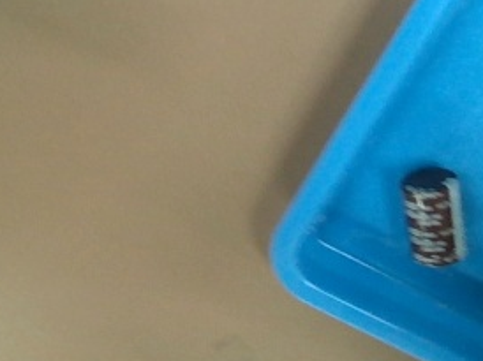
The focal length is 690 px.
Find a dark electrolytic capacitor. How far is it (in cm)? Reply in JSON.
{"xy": [434, 210], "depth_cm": 35.3}
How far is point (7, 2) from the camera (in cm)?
38.4
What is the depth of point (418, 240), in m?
0.364
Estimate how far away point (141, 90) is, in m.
0.390
